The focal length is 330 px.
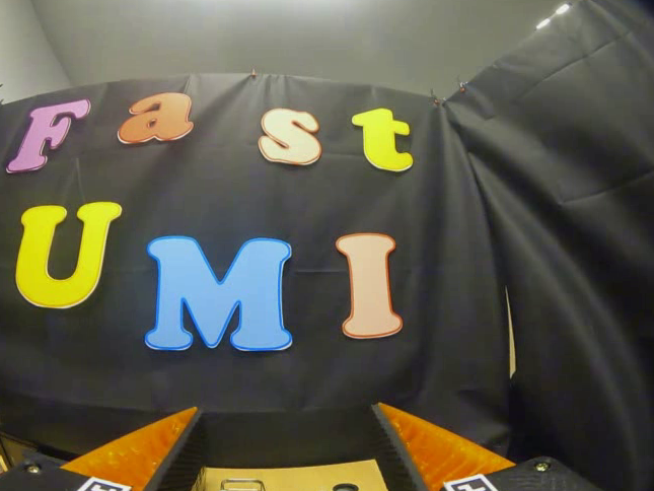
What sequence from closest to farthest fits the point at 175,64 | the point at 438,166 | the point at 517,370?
the point at 517,370 → the point at 438,166 → the point at 175,64

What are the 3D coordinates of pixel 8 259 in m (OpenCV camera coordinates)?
(-0.833, 0.012, 0.551)

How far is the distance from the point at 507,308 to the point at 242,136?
901 millimetres

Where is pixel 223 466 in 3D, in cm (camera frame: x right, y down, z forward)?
(-21.8, 56.1, 54.7)

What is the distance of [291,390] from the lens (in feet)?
2.109

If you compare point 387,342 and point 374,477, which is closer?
point 374,477

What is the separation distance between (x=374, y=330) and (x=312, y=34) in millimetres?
2111

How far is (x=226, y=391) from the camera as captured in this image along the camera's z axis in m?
0.608

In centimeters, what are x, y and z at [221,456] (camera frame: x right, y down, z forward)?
(-22.2, 53.0, 55.5)

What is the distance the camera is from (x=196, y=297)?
653 millimetres

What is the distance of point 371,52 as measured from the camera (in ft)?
6.189

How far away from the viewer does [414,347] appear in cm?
75.1

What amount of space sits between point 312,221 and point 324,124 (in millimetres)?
371

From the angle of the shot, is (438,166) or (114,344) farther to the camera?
(438,166)

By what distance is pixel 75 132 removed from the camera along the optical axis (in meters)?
0.717

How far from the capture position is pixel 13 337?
50.2cm

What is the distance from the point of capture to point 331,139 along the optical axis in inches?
35.34

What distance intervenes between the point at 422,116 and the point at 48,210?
121.5 cm

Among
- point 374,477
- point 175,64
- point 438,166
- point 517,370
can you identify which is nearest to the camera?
point 374,477

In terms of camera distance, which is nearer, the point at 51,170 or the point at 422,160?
the point at 51,170

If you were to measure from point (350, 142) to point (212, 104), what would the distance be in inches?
16.76

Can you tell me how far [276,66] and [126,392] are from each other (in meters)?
2.366

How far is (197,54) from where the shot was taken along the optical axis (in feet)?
5.943
